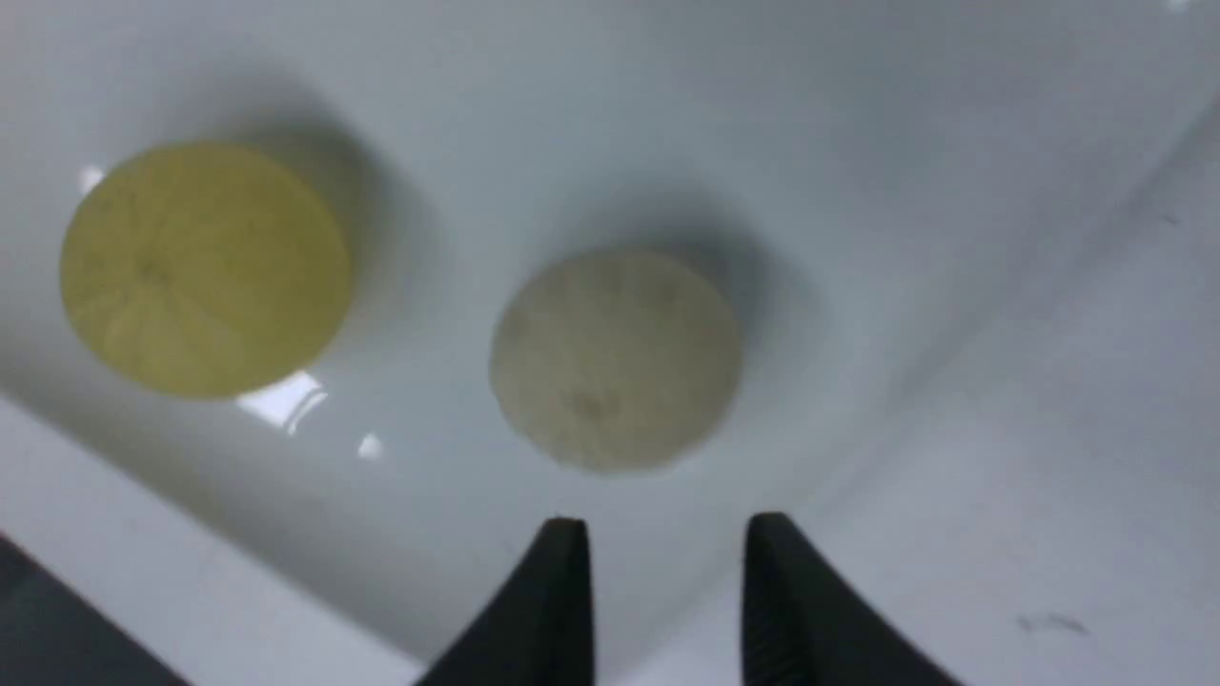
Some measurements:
[INFO] the beige bun seen at (616, 357) aperture needed (cm): 6
[INFO] Euclidean the beige bun seen at (616, 357)–the yellow bun seen at (206, 265) (cm): 9
[INFO] the yellow bun seen at (206, 265) range from camera (cm): 19
